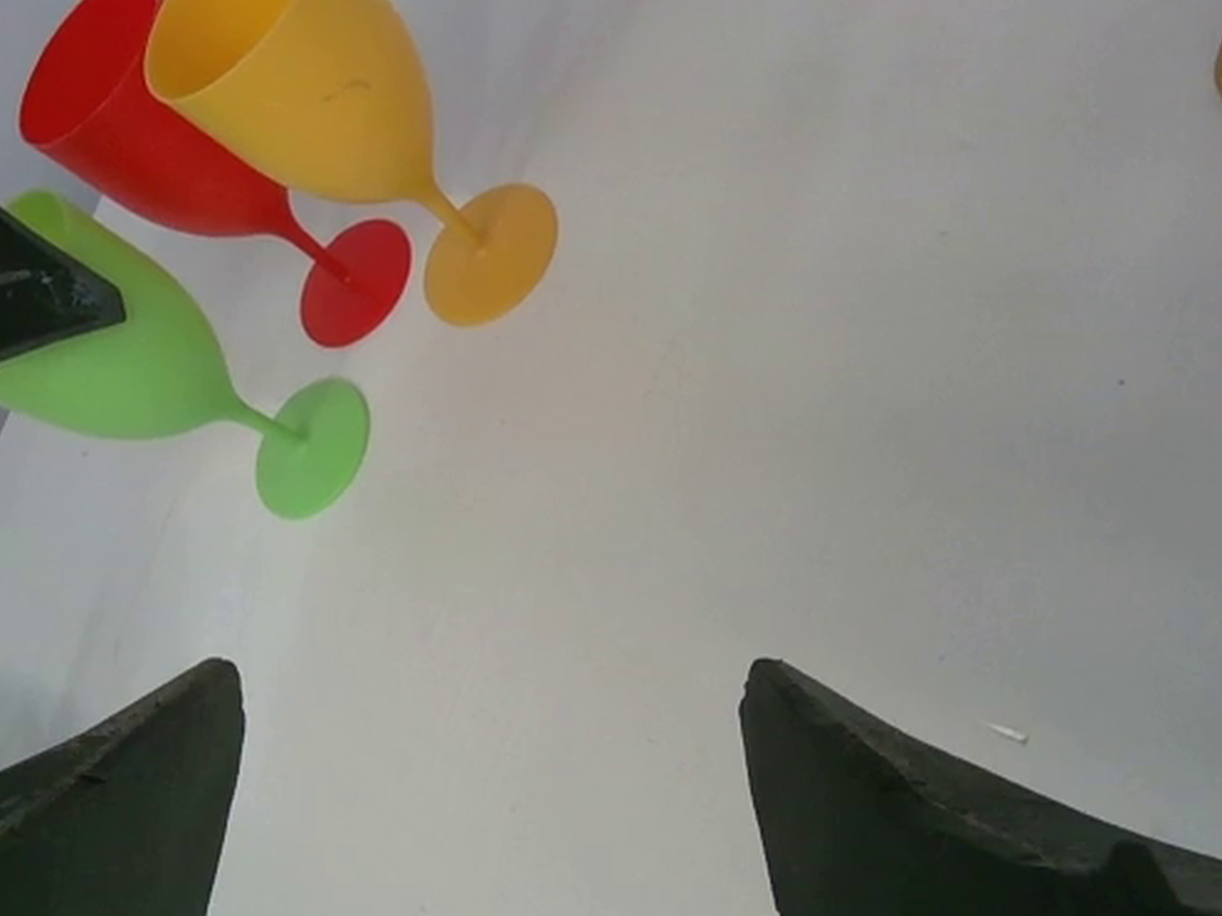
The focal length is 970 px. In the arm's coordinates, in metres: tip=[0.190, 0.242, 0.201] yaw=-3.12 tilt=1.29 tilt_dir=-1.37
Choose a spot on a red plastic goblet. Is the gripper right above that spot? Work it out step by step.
Red plastic goblet: at (107, 38)
Where the gripper would land: (825, 795)
Offset right in the picture: about -0.222 m
Offset up in the picture: about 0.315 m
Picture right, in the arm's axes = (cos(yaw), sin(yaw)) = (cos(-3.12), sin(-3.12)) = (-1.000, -0.022)
Picture up, in the arm's axes = (-sin(yaw), cos(yaw)) = (0.022, -1.000)
Move = offset right * picture right + offset up * picture up = -0.222 * (-1.000, -0.022) + 0.315 * (0.022, -1.000) = (0.229, -0.310) m
Target = tip + move = (0.190, 0.242) + (0.229, -0.310) = (0.419, -0.068) m
Length of the move = sqrt(0.229^2 + (-0.310)^2) = 0.385 m
Lined up (within 0.02 m)? 0.385 >= 0.02, so no
